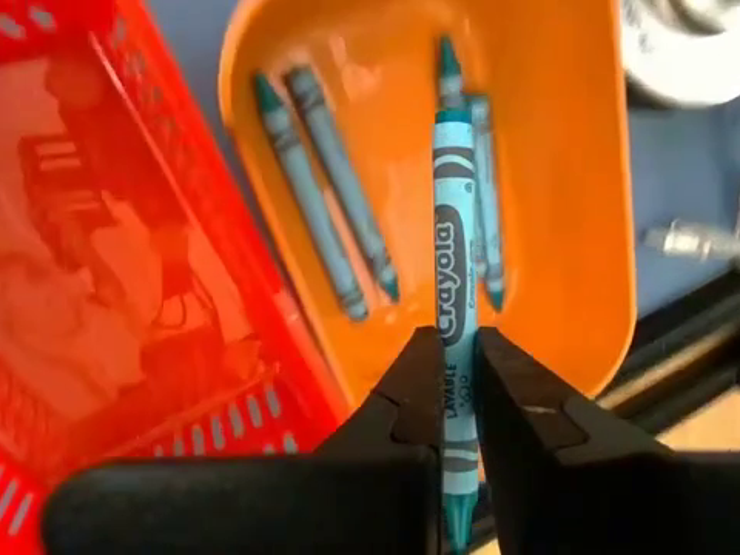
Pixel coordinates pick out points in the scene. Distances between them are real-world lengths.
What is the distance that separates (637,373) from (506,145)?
151 millimetres

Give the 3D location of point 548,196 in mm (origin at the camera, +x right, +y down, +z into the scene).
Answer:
(65, -30, 180)

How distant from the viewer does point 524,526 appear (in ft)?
0.23

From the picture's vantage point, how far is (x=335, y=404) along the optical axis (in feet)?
0.46

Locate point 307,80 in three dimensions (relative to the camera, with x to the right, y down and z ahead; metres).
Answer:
(-0.019, -0.061, 0.159)

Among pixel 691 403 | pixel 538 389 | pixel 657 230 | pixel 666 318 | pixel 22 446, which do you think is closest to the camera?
pixel 538 389

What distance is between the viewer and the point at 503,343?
0.10m

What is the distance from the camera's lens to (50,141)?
145mm

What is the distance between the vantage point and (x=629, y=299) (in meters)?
0.17

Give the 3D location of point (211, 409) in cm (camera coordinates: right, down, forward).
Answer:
(-5.7, 4.8, 18.9)

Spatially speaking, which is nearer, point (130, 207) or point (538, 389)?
point (538, 389)

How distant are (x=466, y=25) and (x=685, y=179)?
0.15 m

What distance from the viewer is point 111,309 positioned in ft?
0.54

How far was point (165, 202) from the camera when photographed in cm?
16.0

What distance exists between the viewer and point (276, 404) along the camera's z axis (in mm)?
186

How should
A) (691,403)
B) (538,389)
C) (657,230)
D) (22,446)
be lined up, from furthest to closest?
1. (691,403)
2. (657,230)
3. (22,446)
4. (538,389)

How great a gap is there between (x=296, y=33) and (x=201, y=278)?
0.08m

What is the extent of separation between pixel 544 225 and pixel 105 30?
0.15 m

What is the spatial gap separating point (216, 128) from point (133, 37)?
0.199 feet

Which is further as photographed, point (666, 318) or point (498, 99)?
point (666, 318)

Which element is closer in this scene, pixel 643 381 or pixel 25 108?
pixel 25 108

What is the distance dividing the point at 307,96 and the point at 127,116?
0.05 m

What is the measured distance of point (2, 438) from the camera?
168 mm
